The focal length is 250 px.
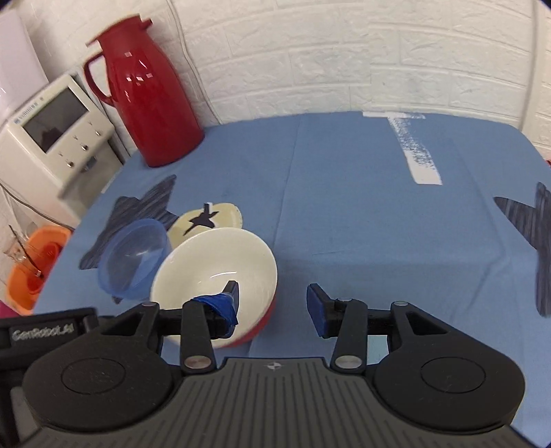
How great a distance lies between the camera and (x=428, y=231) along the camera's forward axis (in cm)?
23.5

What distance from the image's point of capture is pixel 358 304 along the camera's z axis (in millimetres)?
90

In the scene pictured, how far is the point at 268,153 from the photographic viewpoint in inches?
15.29

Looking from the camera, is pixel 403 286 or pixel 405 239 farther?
pixel 405 239

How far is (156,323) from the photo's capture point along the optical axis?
0.251 ft

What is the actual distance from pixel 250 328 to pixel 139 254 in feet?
0.71

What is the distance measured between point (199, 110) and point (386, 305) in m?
0.50

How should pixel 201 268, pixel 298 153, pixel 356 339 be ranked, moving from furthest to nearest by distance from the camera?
pixel 298 153, pixel 201 268, pixel 356 339

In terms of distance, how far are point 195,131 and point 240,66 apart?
0.15 m

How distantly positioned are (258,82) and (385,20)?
261 mm

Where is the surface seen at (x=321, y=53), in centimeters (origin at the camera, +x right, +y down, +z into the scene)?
(8.0, -29.2, 36.3)

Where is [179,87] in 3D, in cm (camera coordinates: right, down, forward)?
(-17.7, -25.4, 40.3)

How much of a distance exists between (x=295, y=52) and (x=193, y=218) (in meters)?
0.33

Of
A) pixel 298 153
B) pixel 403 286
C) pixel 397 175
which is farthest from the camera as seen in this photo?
pixel 298 153

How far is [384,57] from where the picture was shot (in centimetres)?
34.0

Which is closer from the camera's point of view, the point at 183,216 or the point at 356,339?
the point at 356,339

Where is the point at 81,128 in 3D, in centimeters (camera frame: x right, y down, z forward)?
(-45.3, -22.6, 44.5)

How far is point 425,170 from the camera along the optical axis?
29.2 centimetres

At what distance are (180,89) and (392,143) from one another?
14.91 inches

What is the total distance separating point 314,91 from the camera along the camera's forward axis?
0.42 meters

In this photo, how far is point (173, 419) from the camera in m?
0.04

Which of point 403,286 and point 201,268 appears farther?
point 201,268

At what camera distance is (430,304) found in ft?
0.61
